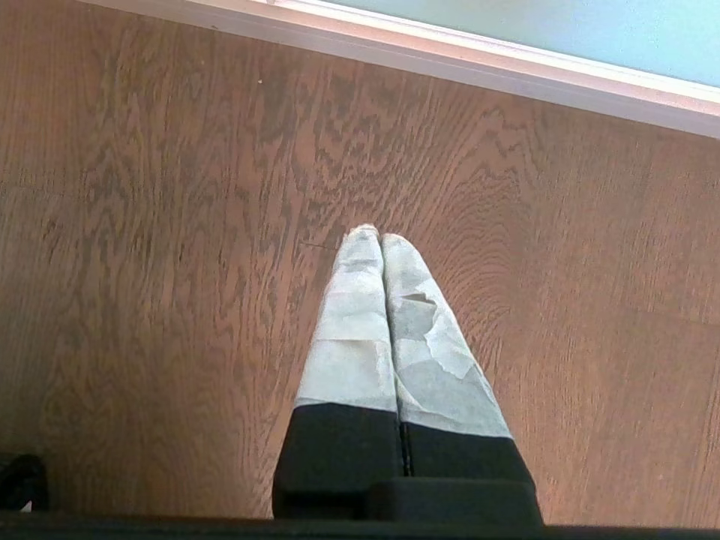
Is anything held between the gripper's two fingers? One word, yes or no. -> No
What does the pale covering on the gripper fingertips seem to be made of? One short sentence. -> It looks like wrapped strips of whitish tape, worn and peeling in places.
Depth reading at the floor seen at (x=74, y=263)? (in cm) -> 52.5 centimetres.
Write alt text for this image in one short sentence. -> A closed two-finger gripper with wrapped tips points across a brown wood-grain surface toward a pale strip at the top edge.
